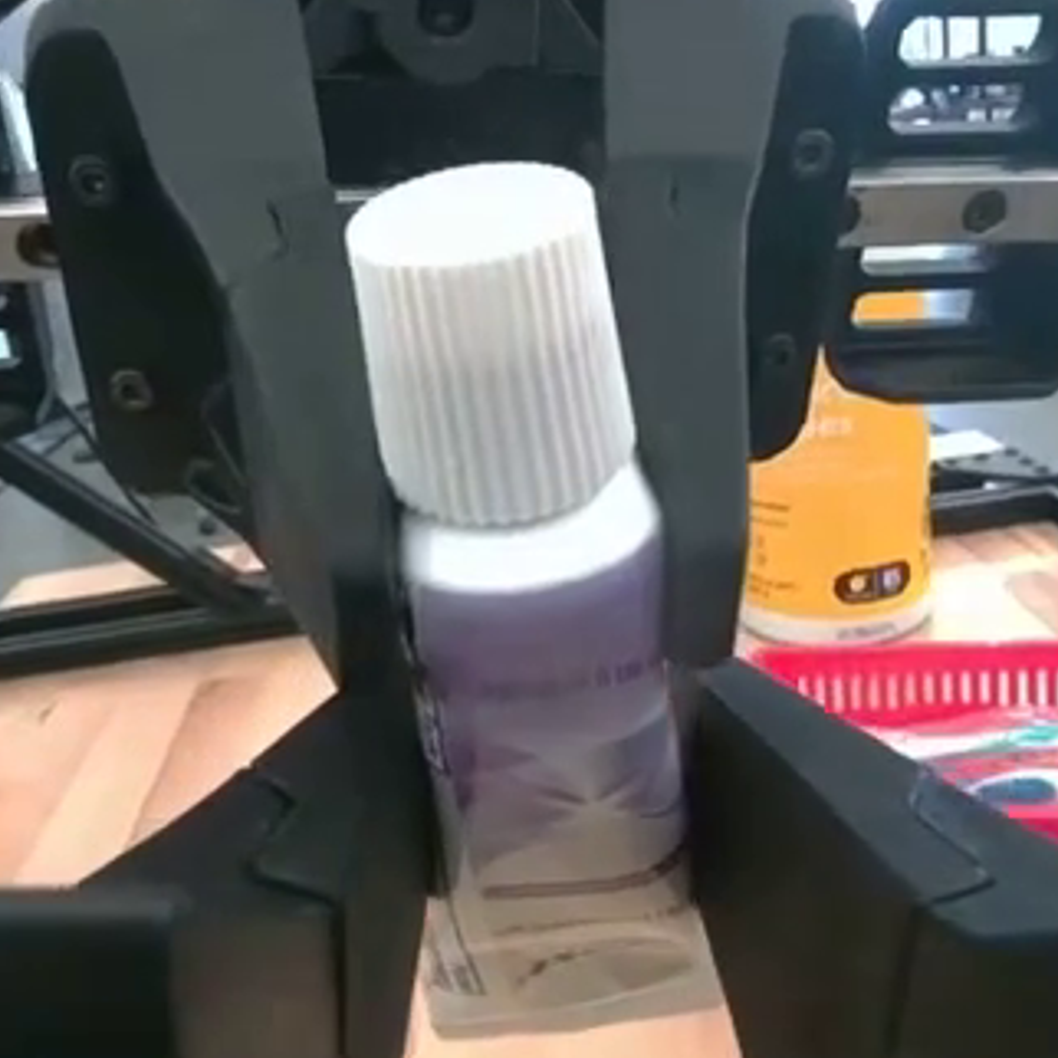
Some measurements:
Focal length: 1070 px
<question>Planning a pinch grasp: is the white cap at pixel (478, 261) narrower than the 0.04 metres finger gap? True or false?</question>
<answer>true</answer>
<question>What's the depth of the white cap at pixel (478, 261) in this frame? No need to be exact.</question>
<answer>0.06 metres</answer>
